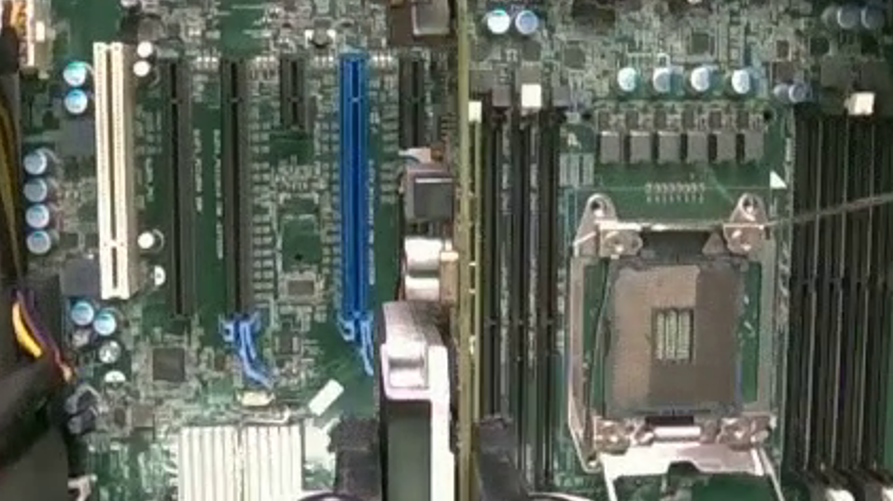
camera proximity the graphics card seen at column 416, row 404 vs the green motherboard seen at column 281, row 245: The graphics card
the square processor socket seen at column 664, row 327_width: 5.0 centimeters
